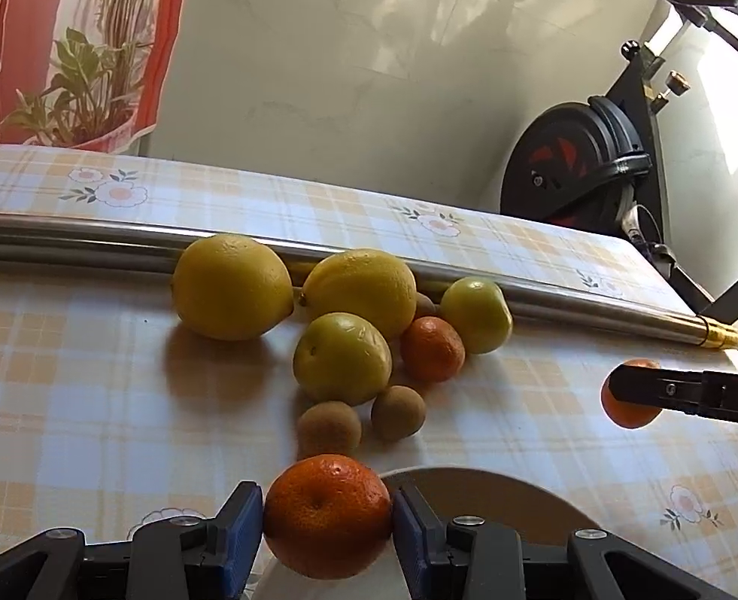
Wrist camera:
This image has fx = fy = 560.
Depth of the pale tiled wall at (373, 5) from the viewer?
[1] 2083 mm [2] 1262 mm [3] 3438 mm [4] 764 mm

2

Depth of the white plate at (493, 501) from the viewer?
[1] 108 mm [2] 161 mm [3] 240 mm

3

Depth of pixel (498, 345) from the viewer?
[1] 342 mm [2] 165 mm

1

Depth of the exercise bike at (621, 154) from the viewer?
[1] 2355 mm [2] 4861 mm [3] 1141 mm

3

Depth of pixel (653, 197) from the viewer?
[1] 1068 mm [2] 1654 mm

1

